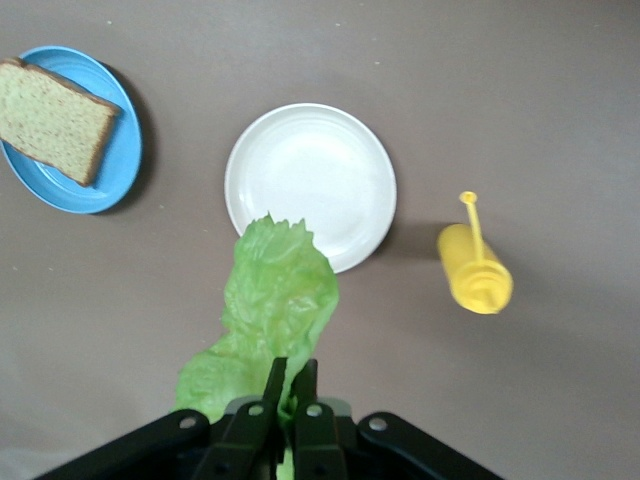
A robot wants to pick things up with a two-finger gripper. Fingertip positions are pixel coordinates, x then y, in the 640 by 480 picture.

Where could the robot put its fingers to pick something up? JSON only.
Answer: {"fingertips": [[429, 286], [520, 257]]}

